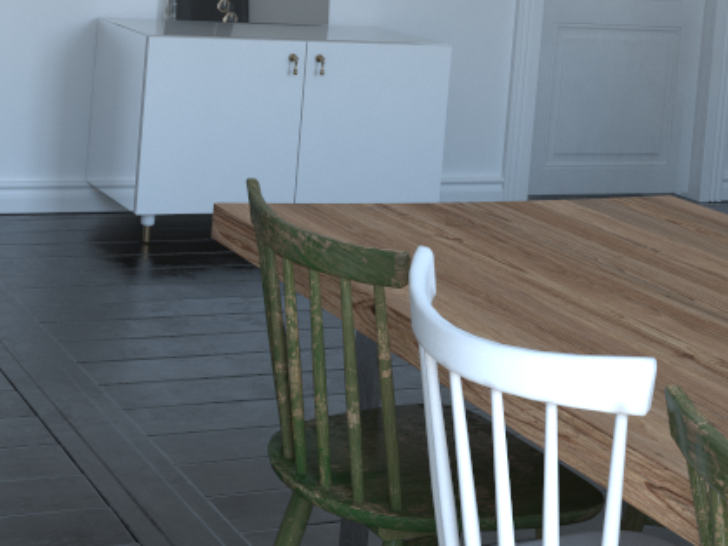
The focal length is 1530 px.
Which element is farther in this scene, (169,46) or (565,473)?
(169,46)

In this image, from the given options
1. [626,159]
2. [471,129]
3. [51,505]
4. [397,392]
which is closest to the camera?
[51,505]

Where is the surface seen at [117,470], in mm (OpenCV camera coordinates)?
(-534, 417, 3419)

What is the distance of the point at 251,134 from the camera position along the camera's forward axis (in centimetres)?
538

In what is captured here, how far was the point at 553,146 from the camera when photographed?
267 inches

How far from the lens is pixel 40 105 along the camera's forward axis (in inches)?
219

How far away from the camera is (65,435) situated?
359 cm

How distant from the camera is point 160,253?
208 inches

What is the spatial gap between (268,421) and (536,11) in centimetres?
315

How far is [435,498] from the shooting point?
198 centimetres

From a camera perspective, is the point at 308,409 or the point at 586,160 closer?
the point at 308,409

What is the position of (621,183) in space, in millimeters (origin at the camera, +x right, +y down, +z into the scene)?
(1135, -405, 6995)

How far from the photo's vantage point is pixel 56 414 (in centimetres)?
370

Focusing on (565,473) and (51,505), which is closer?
(565,473)

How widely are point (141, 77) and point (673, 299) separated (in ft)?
10.1

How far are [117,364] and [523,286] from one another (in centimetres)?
193

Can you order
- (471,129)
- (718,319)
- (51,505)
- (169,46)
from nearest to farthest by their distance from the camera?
(718,319), (51,505), (169,46), (471,129)

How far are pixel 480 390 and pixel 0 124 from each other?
3844 millimetres

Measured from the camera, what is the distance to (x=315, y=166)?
18.2 feet

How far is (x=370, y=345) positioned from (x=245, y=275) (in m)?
2.35

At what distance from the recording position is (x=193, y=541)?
3129mm

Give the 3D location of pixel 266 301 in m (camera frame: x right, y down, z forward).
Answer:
(-0.15, 0.04, 2.37)

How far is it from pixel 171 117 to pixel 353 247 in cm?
323
